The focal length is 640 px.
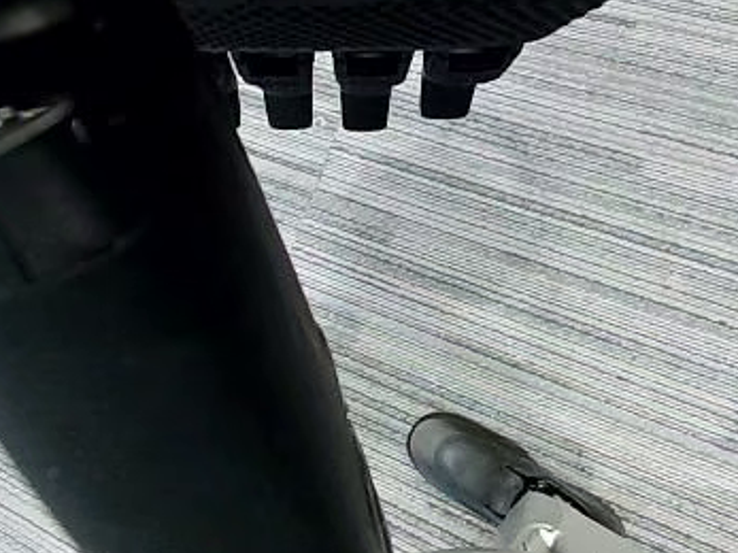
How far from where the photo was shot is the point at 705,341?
592 millimetres

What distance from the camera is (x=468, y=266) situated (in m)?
0.631

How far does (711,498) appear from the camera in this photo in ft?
1.913

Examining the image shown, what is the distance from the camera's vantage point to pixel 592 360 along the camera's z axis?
23.84 inches

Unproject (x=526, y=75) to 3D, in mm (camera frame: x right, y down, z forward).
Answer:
(155, -200, 640)

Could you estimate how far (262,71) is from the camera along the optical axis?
0.117 metres

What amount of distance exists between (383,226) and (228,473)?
0.591 meters

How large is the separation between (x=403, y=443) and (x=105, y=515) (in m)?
0.581

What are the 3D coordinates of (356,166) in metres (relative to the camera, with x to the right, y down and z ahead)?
(-0.014, -0.115, 0.665)

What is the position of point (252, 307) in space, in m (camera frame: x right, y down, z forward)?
(-0.012, 0.003, 0.062)

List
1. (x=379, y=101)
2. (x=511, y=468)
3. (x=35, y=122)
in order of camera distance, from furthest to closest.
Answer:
(x=511, y=468) > (x=379, y=101) > (x=35, y=122)

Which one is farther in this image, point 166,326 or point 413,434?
point 413,434

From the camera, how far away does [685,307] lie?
596 millimetres

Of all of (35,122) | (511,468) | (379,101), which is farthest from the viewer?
(511,468)

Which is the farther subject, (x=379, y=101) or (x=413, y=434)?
(x=413, y=434)

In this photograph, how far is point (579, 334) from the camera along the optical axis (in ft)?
1.998

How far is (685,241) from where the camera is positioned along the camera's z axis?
23.66 inches

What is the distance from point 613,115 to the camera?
621 mm

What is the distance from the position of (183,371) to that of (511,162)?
23.94 inches

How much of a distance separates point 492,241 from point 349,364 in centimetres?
18.5

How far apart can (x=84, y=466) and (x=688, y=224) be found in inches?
24.77
